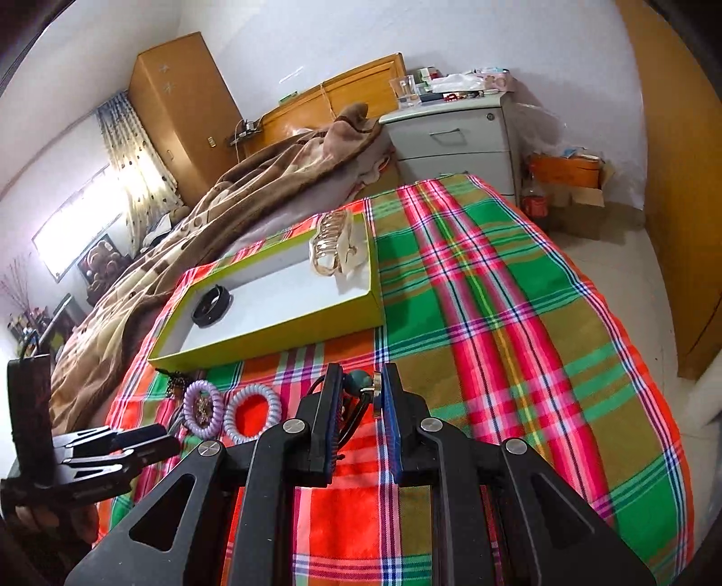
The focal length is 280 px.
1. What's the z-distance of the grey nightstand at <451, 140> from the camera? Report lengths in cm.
I'd estimate 69.3 cm.
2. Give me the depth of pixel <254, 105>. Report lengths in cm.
The camera is 156.1 cm from pixel <254, 105>.
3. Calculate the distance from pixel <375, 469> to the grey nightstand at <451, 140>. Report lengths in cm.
It comes to 84.7 cm.
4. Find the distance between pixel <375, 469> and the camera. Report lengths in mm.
134 mm from the camera.
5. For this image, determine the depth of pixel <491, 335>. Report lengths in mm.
I'd estimate 167 mm.
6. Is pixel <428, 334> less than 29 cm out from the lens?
Yep
